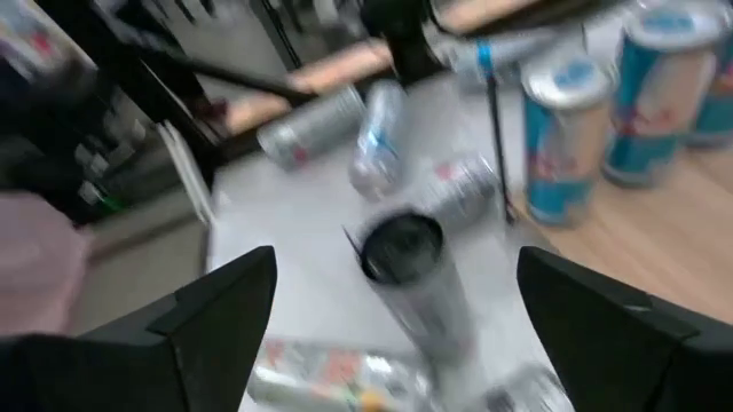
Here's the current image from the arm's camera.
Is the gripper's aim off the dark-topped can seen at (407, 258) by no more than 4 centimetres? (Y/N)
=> N.
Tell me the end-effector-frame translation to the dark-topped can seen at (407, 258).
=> 1.5 centimetres to the right, 5.1 centimetres down and 9.9 centimetres forward.
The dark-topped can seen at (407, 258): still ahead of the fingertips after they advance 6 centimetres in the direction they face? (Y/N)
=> Y.
